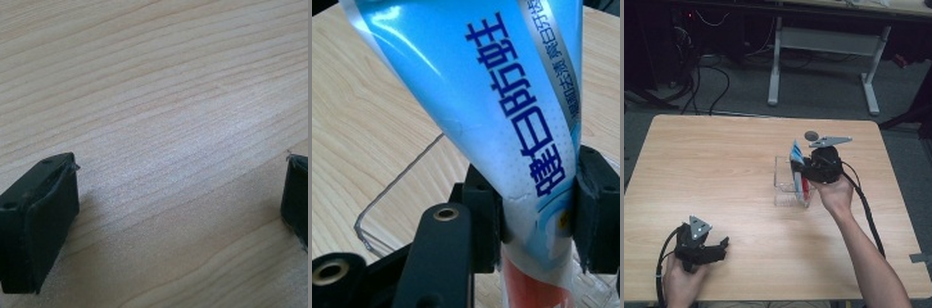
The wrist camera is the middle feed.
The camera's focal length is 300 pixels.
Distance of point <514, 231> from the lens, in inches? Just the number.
3.3
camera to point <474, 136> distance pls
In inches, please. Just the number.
2.9
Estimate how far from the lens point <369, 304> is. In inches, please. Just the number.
2.5
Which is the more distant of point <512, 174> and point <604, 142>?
point <604, 142>
